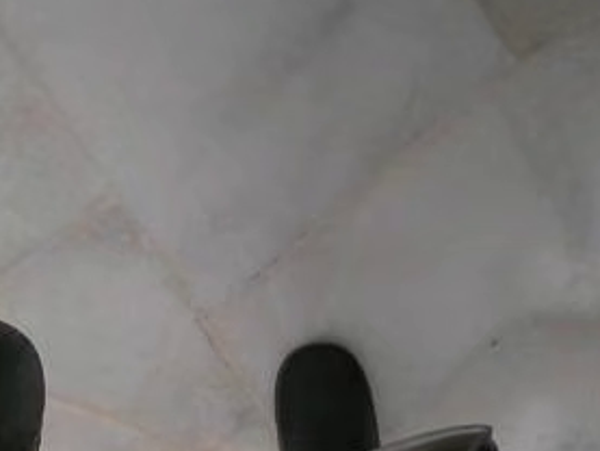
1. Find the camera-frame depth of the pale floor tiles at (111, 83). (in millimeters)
about 604 mm
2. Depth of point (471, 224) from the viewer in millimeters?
about 614 mm
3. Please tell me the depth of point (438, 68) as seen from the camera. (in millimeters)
about 618 mm
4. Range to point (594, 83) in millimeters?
about 625 mm
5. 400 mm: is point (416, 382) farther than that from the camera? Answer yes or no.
yes
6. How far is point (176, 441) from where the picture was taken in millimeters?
about 593 mm
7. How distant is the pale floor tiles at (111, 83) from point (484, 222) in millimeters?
about 272 mm
